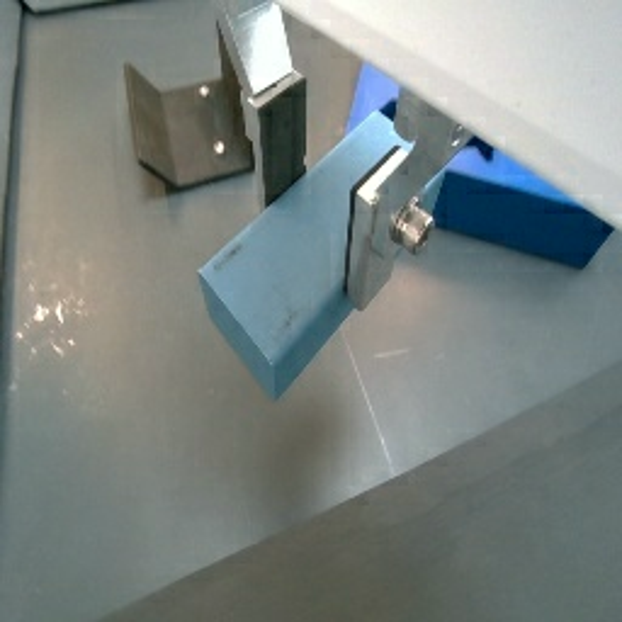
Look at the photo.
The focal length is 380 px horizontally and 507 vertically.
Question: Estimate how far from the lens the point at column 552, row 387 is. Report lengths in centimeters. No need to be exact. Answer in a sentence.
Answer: The point at column 552, row 387 sits about 29 centimeters away.

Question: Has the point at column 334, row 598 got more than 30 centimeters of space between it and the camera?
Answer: No

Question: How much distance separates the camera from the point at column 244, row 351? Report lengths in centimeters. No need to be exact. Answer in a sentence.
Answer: It's about 13 centimeters away.

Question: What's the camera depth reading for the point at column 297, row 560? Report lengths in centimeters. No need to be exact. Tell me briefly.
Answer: Maybe 21 centimeters.

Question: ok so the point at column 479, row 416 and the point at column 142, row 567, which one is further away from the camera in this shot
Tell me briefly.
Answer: The point at column 479, row 416.

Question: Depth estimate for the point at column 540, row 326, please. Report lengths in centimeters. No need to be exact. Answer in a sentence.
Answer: It's roughly 31 centimeters from the lens.

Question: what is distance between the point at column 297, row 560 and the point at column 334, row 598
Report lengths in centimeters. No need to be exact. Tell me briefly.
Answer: Somewhere around 3 centimeters.

